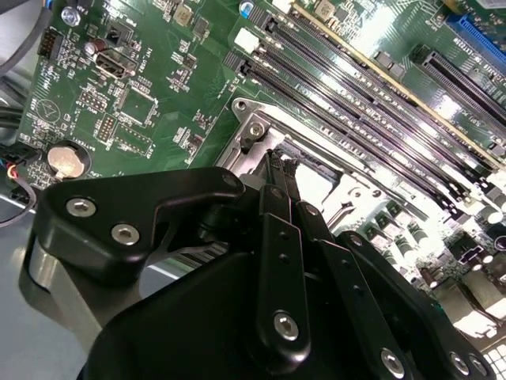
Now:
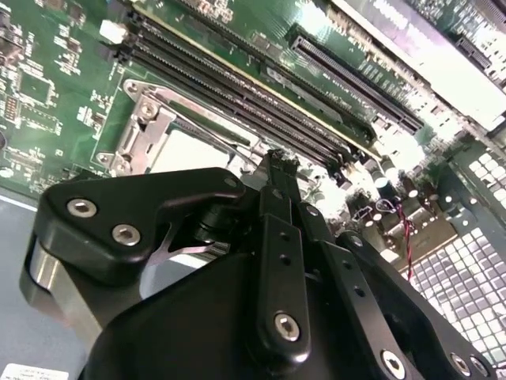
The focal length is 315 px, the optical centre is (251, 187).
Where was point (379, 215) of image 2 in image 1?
[489, 257]
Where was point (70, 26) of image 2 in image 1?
[191, 42]
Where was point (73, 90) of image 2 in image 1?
[176, 109]
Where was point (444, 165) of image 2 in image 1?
out of view
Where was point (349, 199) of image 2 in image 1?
[451, 240]
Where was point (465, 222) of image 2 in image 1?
out of view
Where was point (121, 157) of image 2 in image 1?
hidden
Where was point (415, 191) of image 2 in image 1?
out of view
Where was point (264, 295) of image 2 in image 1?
on the gripper
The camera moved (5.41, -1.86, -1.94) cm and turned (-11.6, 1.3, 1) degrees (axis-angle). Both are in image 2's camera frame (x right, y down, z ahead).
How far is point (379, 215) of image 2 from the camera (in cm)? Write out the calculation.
In image 1: (489, 257)
Lens distortion: small
Corrected for the turn = (489, 257) rotated by (11.6, -1.3, -1) degrees = (473, 188)
Parallax in x = 473 − 379 = 94 px
Pixels from centre = 473 − 251 = 222 px
Depth = (focal length × move right − pixels from centre × move ahead) / parallax = (315 × 5.41 − 222 × (-1.94)) / 94 = (1704.15 − (-430.68)) / 94 = 2134.83 / 94 = 22.7 cm
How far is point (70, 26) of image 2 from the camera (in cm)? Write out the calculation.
In image 1: (191, 42)
Lens distortion: small
Corrected for the turn = (191, 42) rotated by (11.6, -1.3, -1) degrees = (172, -44)
Parallax in x = 172 − 70 = 102 px
Pixels from centre = 172 − 251 = -79 px
Depth = (focal length × move right − pixels from centre × move ahead) / parallax = (315 × 5.41 − (-79) × (-1.94)) / 102 = (1704.15 − 153.26) / 102 = 1550.89 / 102 = 15.2 cm
